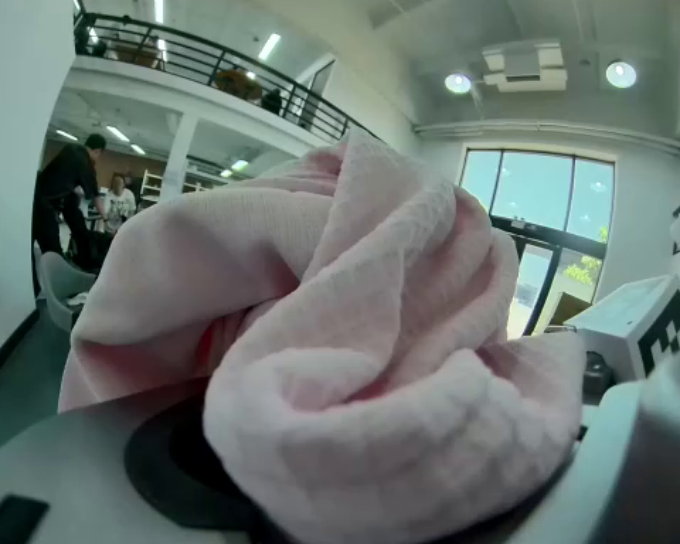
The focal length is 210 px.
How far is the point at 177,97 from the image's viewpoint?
193.1 centimetres

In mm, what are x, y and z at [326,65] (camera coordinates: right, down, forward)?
(-175, -4585, 3590)

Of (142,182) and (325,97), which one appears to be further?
(142,182)

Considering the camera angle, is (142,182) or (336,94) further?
(142,182)

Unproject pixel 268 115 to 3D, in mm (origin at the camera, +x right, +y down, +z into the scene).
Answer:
(-1069, -2459, 2740)

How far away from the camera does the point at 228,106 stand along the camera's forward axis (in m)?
2.365

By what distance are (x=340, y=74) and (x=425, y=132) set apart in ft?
9.042

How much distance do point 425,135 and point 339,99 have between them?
108.54 inches

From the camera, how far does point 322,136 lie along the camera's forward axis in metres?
3.693

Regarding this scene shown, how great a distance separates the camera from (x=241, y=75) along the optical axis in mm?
2533

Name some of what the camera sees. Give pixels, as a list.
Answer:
- cloth (361, 383)

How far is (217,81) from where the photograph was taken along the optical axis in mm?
2458

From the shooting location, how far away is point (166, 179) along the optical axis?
7.498 ft

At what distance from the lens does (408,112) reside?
15.483ft

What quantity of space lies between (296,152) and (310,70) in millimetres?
2974

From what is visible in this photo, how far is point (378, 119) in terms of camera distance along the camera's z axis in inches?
173.43

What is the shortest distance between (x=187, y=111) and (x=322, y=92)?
267.7cm
